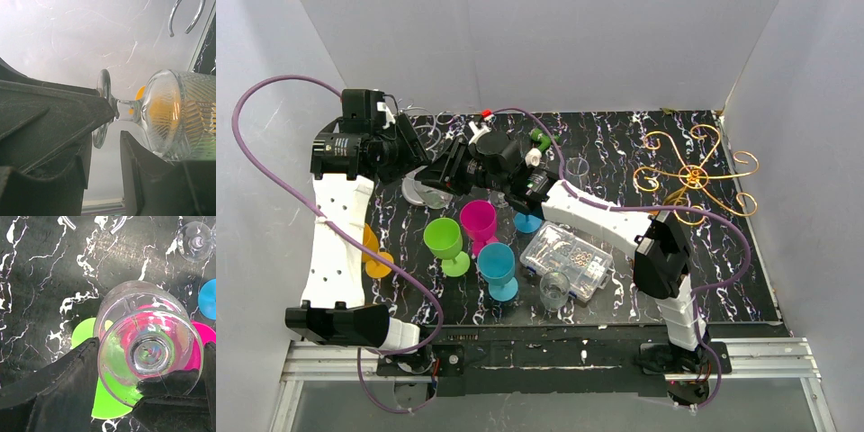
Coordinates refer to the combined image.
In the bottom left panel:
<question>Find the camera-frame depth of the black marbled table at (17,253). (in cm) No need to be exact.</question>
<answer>41 centimetres.</answer>
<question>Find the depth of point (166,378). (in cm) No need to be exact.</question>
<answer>14 centimetres.</answer>
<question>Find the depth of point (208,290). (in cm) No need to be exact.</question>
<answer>46 centimetres.</answer>
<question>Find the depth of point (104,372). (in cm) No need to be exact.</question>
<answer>14 centimetres.</answer>
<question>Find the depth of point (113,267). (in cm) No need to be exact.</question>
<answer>44 centimetres.</answer>
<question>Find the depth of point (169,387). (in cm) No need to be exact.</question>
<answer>14 centimetres.</answer>
